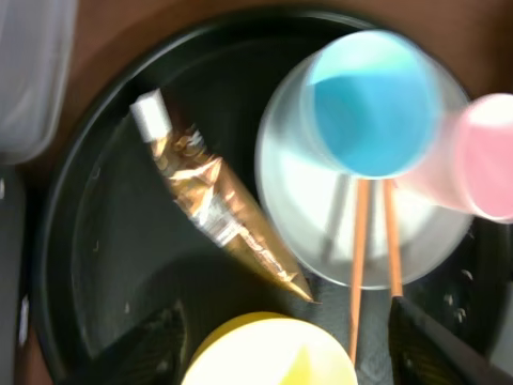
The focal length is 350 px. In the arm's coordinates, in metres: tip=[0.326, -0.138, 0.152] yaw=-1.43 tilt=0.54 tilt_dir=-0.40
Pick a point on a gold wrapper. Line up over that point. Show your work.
Gold wrapper: pixel (214, 198)
Going straight down, the gripper lands at: (224, 243)
Error right in the picture ≈ -0.007 m
Error up in the picture ≈ 0.030 m
Picture right, in the arm's axes = (cos(yaw), sin(yaw)) = (cos(-1.43), sin(-1.43)) = (0.140, -0.990)
Picture up, in the arm's axes = (-sin(yaw), cos(yaw)) = (0.990, 0.140)
Move = error right × picture right + error up × picture up = -0.007 × (0.140, -0.990) + 0.030 × (0.990, 0.140) = (0.029, 0.011) m
Goal = tip + move = (0.326, -0.138) + (0.029, 0.011) = (0.355, -0.127) m
Distance to move = √(0.029² + 0.011²) = 0.031 m
Lined up before the move (within 0.02 m)? 0.031 ≥ 0.02, so no
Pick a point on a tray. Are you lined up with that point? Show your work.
Tray: pixel (128, 262)
Going straight down, the gripper lands at: (224, 243)
Error right in the picture ≈ -0.060 m
Error up in the picture ≈ -0.013 m
Picture right, in the arm's axes = (cos(yaw), sin(yaw)) = (cos(-1.43), sin(-1.43)) = (0.140, -0.990)
Picture up, in the arm's axes = (-sin(yaw), cos(yaw)) = (0.990, 0.140)
Move = error right × picture right + error up × picture up = -0.060 × (0.140, -0.990) + (-0.013) × (0.990, 0.140) = (-0.021, 0.058) m
Goal = tip + move = (0.326, -0.138) + (-0.021, 0.058) = (0.305, -0.080) m
Distance to move = √((-0.021)² + 0.058²) = 0.062 m
Lined up (within 0.02 m)? 0.062 ≥ 0.02, so no
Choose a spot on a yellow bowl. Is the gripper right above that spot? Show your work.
Yellow bowl: pixel (268, 349)
Going straight down, the gripper lands at: (224, 243)
Error right in the picture ≈ 0.035 m
Error up in the picture ≈ -0.082 m
Picture right, in the arm's axes = (cos(yaw), sin(yaw)) = (cos(-1.43), sin(-1.43)) = (0.140, -0.990)
Picture up, in the arm's axes = (-sin(yaw), cos(yaw)) = (0.990, 0.140)
Move = error right × picture right + error up × picture up = 0.035 × (0.140, -0.990) + (-0.082) × (0.990, 0.140) = (-0.076, -0.046) m
Goal = tip + move = (0.326, -0.138) + (-0.076, -0.046) = (0.250, -0.184) m
Distance to move = √((-0.076)² + (-0.046)²) = 0.089 m
Lined up (within 0.02 m)? 0.089 ≥ 0.02, so no
